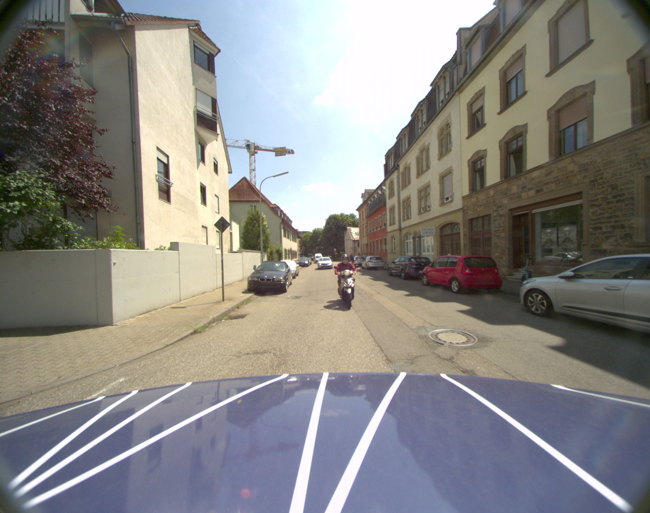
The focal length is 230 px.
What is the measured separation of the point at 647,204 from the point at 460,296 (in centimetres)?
530

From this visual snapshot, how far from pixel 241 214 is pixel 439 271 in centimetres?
2922

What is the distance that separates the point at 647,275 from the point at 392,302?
5228mm

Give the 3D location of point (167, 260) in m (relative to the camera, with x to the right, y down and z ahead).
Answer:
(-4.95, 0.04, 7.11)

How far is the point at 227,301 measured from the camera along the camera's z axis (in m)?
8.51

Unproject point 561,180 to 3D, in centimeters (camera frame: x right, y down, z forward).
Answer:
(865, -289, 839)

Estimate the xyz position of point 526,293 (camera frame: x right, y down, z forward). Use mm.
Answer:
(4872, 850, 5547)

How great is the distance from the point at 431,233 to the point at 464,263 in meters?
9.65

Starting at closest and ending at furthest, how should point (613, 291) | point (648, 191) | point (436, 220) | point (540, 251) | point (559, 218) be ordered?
point (613, 291), point (648, 191), point (540, 251), point (559, 218), point (436, 220)

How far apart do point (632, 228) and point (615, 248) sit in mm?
690

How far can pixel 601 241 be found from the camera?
7285 mm

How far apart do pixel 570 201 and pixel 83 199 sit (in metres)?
15.4

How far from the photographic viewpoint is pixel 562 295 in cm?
474

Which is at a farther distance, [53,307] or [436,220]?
[436,220]

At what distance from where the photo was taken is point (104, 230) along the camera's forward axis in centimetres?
825

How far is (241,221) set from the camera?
32.5m

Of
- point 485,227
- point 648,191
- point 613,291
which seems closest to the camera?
point 613,291

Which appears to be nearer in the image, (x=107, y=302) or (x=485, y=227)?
(x=107, y=302)

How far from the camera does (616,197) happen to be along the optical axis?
6869mm

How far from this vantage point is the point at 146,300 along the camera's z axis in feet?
20.3

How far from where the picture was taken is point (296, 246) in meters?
49.3

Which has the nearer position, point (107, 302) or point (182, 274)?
point (107, 302)

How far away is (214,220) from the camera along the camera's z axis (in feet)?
53.5
